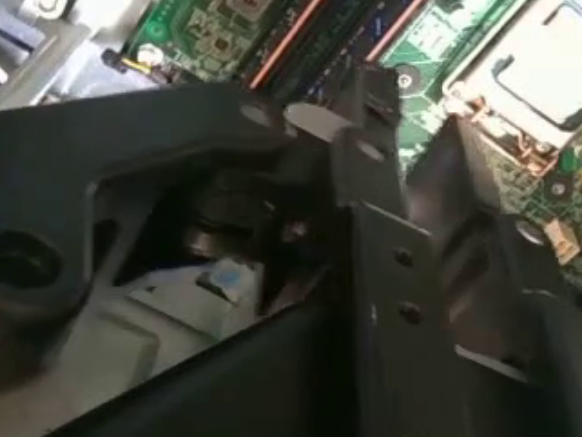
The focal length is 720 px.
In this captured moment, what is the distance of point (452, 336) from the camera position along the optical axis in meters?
0.08

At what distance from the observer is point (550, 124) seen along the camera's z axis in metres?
0.24

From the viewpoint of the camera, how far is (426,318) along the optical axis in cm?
8.1

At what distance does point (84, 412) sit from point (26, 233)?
1.8cm

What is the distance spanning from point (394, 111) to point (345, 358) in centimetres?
6.9

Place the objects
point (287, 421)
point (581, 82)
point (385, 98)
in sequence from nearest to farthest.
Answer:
point (287, 421) → point (385, 98) → point (581, 82)

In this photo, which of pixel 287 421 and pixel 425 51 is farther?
pixel 425 51

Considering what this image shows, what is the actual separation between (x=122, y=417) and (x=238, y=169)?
4.4 centimetres

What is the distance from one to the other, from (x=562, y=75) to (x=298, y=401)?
0.623 feet

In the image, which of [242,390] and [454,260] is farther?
[454,260]

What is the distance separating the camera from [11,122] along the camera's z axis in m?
0.09

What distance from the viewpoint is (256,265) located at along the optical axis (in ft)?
0.36

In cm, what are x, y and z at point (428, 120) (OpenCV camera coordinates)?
(4.9, -3.5, 24.8)

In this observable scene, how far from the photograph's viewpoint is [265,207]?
0.11m

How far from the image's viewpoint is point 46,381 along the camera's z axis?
7.3 cm

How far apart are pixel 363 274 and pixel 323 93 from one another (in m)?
0.15

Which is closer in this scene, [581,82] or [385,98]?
[385,98]

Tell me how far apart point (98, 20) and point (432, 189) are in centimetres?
15.6

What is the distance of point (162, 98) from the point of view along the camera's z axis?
0.10 m

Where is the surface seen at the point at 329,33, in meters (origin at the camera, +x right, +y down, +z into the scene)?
(0.012, -0.058, 0.222)

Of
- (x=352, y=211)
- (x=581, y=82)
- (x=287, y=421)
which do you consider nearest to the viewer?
(x=287, y=421)

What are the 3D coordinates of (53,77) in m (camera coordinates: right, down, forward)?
(-0.069, -0.042, 0.217)

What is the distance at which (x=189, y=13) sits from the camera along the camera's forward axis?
0.23m
